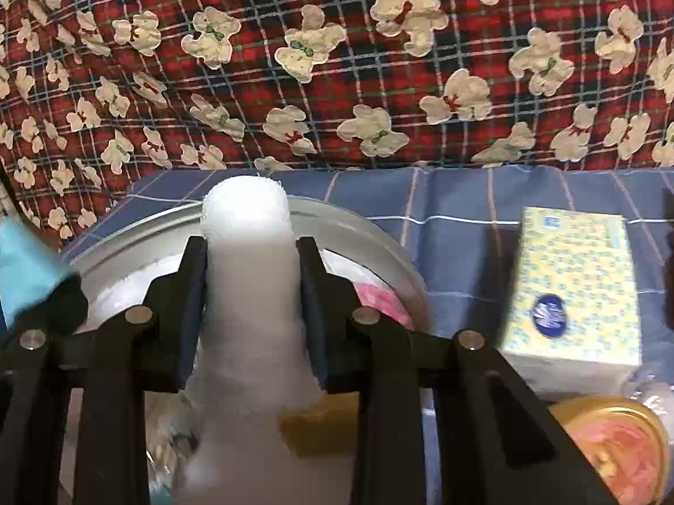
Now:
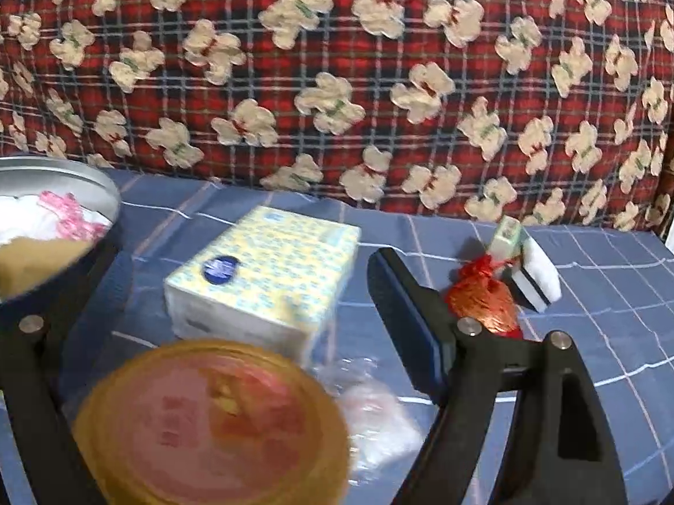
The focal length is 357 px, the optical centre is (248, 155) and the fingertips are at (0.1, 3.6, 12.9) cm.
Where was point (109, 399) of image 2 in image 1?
out of view
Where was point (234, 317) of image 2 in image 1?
[574, 367]
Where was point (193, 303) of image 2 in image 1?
[526, 363]
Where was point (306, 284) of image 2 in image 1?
[623, 309]
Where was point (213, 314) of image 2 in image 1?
[547, 369]
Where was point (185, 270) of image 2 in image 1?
[515, 329]
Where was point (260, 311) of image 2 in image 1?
[602, 356]
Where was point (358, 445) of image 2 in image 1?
out of view
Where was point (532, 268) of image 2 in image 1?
out of view
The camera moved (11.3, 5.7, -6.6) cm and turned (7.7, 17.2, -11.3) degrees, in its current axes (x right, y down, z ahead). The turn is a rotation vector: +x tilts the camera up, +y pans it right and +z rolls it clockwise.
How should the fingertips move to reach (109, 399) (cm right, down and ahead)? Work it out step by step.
Same point in image 1: out of view, so can't triangulate
Depth ≈ 11.2 cm
Right of the camera ≈ -5.7 cm
Down from the camera ≈ 9.9 cm
Offset = (right, down, depth) − fingertips = (-5.7, 9.9, 11.2) − (0.1, 3.6, 12.9) = (-5.8, 6.3, -1.7) cm
If I closed now, would that point be between the fingertips? no
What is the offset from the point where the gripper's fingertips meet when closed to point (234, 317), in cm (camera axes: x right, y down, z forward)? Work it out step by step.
Same point in image 1: (574, 367)
Lens distortion: too large to triangulate
Depth ≈ 18.3 cm
Right of the camera ≈ -0.8 cm
Down from the camera ≈ 8.9 cm
Offset = (right, down, depth) − fingertips = (-0.8, 8.9, 18.3) − (0.1, 3.6, 12.9) = (-0.9, 5.3, 5.4) cm
If I closed now, would that point be between the fingertips? no
